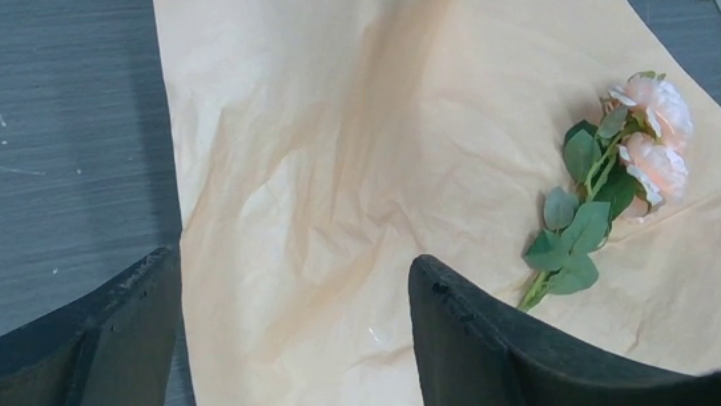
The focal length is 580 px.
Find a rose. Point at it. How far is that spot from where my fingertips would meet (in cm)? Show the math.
Where the fingertips would meet: pixel (292, 267), depth: about 14.9 cm
Rose: pixel (648, 95), depth: about 45.2 cm
Ahead = object depth - fingertip depth = 45.2 - 14.9 = 30.3 cm
Right of the fingertips: about 27.7 cm
Down from the fingertips: about -9.9 cm
Total distance = sqrt(ahead^2 + right^2 + down^2) = sqrt(30.3^2 + 27.7^2 + (-9.9)^2) = 42.2 cm
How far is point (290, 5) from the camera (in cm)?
32.1
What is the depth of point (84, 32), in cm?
44.5
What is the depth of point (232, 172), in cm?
31.9
